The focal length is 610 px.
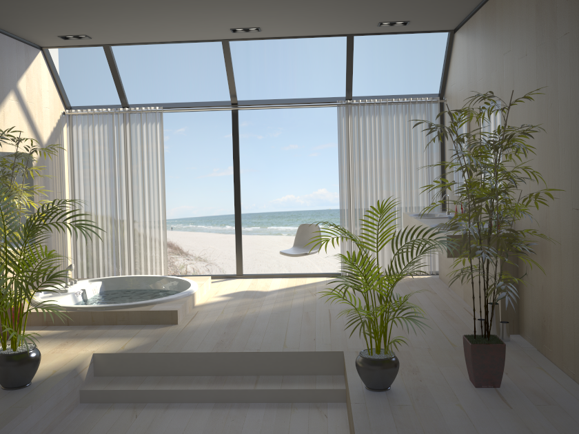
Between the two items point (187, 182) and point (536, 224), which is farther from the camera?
point (187, 182)

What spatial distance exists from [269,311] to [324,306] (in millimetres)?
541

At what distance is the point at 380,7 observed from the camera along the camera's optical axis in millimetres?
5460

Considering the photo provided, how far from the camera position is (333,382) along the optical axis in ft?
14.1

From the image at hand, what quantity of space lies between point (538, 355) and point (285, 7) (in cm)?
347

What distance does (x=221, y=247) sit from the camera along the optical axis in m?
17.6

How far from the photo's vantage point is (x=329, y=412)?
13.2 ft

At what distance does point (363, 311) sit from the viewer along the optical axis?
3.57m

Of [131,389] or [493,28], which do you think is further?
[493,28]

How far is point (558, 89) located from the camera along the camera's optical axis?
149 inches

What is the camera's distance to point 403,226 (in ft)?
23.3

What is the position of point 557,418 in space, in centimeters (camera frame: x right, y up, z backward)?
(138, -103, -321)

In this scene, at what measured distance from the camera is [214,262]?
17630 mm

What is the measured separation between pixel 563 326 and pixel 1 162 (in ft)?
14.2

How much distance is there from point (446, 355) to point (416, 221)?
208 cm

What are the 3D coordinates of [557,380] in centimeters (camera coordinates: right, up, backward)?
(161, -98, -376)

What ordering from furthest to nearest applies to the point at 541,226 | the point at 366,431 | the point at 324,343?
the point at 324,343, the point at 541,226, the point at 366,431

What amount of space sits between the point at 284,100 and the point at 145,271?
2658mm

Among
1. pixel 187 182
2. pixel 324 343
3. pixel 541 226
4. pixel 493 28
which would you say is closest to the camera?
pixel 541 226

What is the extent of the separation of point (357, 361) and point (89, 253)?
15.6 ft

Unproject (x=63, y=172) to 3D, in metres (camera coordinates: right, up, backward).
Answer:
(-2.72, 0.54, -7.29)

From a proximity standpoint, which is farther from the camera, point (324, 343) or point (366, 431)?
point (324, 343)

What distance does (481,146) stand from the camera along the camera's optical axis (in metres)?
3.39
